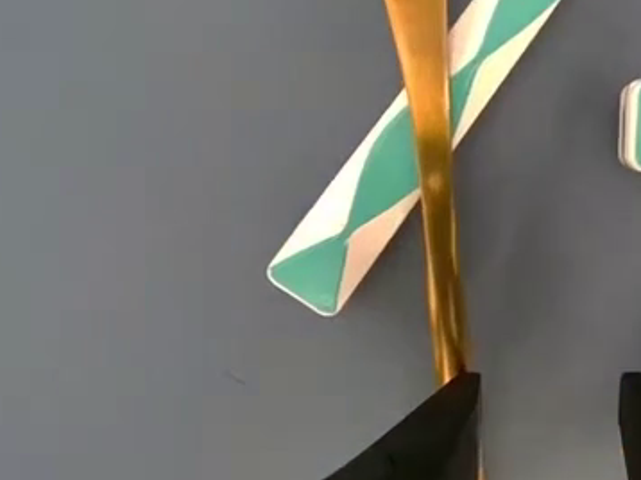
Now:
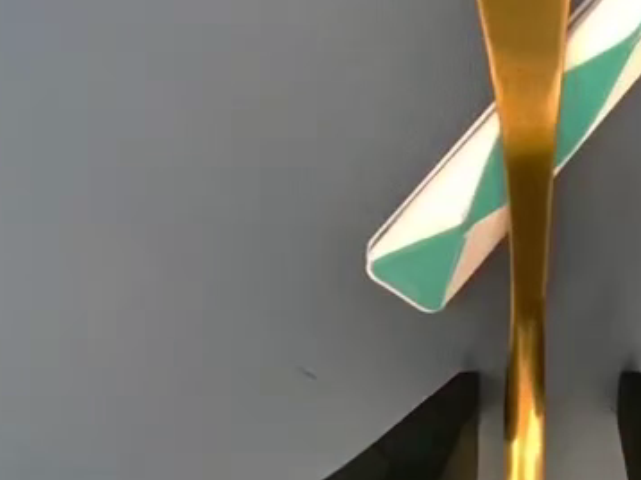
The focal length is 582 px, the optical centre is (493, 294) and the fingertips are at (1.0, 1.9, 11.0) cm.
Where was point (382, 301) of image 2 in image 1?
[291, 305]
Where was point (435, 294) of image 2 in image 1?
[331, 298]
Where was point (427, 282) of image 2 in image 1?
[321, 286]
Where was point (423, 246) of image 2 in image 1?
[311, 253]
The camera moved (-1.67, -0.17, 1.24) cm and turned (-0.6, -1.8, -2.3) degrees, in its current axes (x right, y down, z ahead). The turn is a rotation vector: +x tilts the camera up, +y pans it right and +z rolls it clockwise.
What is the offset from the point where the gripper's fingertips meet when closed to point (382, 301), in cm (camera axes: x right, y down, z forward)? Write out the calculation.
Same point in image 1: (291, 305)
Lens distortion: small
Without the rotation = (291, 305) rotated by (0.6, 1.8, 2.3) degrees = (311, 291)
Shift in x = 311 - 382 = -71 px
Pixels from centre = 311 - 493 = -182 px
Depth = (focal length * move right - pixels from centre * move ahead) / shift = (582 * (-1.67) - (-182) * 1.24) / (-71) = (-971.94 - (-225.68)) / (-71) = -746.26 / (-71) = 10.5 cm
Right of the camera = (x - centre x) * depth / focal length = (382 - 493) * 10.5 / 582 = -2.0 cm
Down from the camera = (y - centre y) * depth / focal length = (301 - 294) * 10.5 / 582 = 0.1 cm
From the fingertips = (right, down, depth) - fingertips = (-2.0, 0.1, 10.5) - (1.0, 1.9, 11.0) = (-3.0, -1.8, -0.5) cm
Between the fingers? no
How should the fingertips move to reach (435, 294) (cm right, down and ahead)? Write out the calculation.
Same point in image 1: (331, 298)
Lens distortion: small
Without the rotation = (331, 298) rotated by (0.6, 1.8, 2.3) degrees = (351, 286)
Shift in x = 351 - 435 = -84 px
Pixels from centre = 351 - 493 = -142 px
Depth = (focal length * move right - pixels from centre * move ahead) / shift = (582 * (-1.67) - (-142) * 1.24) / (-84) = (-971.94 - (-176.08)) / (-84) = -795.86 / (-84) = 9.5 cm
Right of the camera = (x - centre x) * depth / focal length = (435 - 493) * 9.5 / 582 = -0.9 cm
Down from the camera = (y - centre y) * depth / focal length = (294 - 294) * 9.5 / 582 = 0.0 cm
From the fingertips = (right, down, depth) - fingertips = (-0.9, 0.0, 9.5) - (1.0, 1.9, 11.0) = (-1.9, -1.9, -1.5) cm
Between the fingers? no
